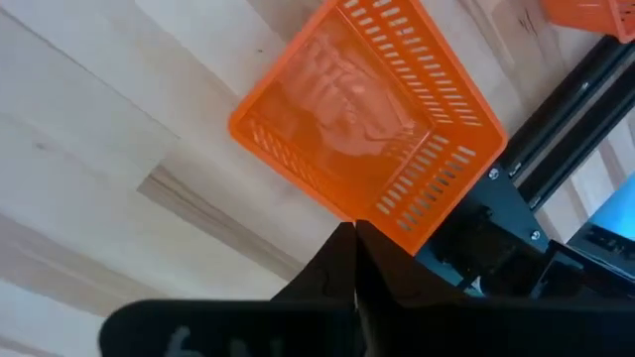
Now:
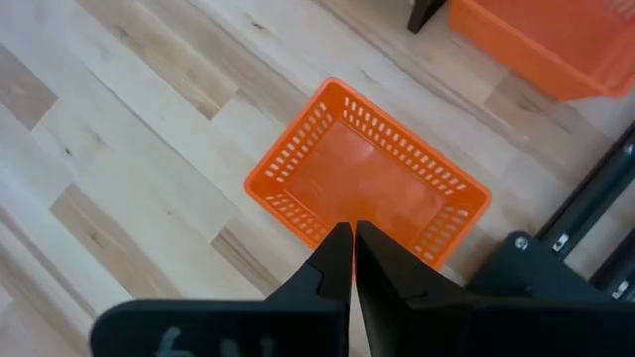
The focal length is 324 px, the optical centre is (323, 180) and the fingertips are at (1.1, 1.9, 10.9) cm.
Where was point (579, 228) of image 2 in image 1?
[531, 155]
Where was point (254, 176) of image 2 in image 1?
[241, 114]
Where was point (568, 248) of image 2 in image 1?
[519, 172]
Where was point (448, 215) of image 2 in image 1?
[444, 149]
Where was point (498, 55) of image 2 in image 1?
out of view
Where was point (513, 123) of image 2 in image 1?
[508, 42]
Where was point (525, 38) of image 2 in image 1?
out of view
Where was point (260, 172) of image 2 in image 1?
[249, 108]
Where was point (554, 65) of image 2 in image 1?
out of view
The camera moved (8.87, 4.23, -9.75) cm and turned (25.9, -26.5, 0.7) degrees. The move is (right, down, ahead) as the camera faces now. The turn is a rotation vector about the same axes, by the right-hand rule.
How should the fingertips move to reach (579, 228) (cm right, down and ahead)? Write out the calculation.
In image 1: (531, 155)
Lens distortion: small
Corrected for the turn = (531, 155) rotated by (-25.9, 26.5, -0.7) degrees = (915, 341)
Parallax in x = 915 - 579 = 336 px
Pixels from centre = 915 - 323 = 592 px
Depth = (focal length · move right - pixels from centre · move ahead) / parallax = (324 · 8.87 - 592 · (-9.75)) / 336 = (2873.88 - (-5772)) / 336 = 8645.88 / 336 = 25.7 cm
Right of the camera ≈ 20.7 cm
Down from the camera ≈ 3.9 cm
From the fingertips = (right, down, depth) - fingertips = (20.7, 3.9, 25.7) - (1.1, 1.9, 10.9) = (19.6, 2.0, 14.8) cm
Between the fingers? no
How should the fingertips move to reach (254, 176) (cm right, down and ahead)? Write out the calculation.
In image 1: (241, 114)
Lens distortion: small
Corrected for the turn = (241, 114) rotated by (-25.9, 26.5, -0.7) degrees = (396, 266)
Parallax in x = 396 - 254 = 142 px
Pixels from centre = 396 - 323 = 73 px
Depth = (focal length · move right - pixels from centre · move ahead) / parallax = (324 · 8.87 - 73 · (-9.75)) / 142 = (2873.88 - (-711.75)) / 142 = 3585.63 / 142 = 25.3 cm
Right of the camera = (x - centre x) · depth / focal length = (254 - 323) · 25.3 / 324 = -5.4 cm
Down from the camera = (y - centre y) · depth / focal length = (176 - 180) · 25.3 / 324 = -0.3 cm
From the fingertips = (right, down, depth) - fingertips = (-5.4, -0.3, 25.3) - (1.1, 1.9, 10.9) = (-6.5, -2.2, 14.4) cm
Between the fingers? no
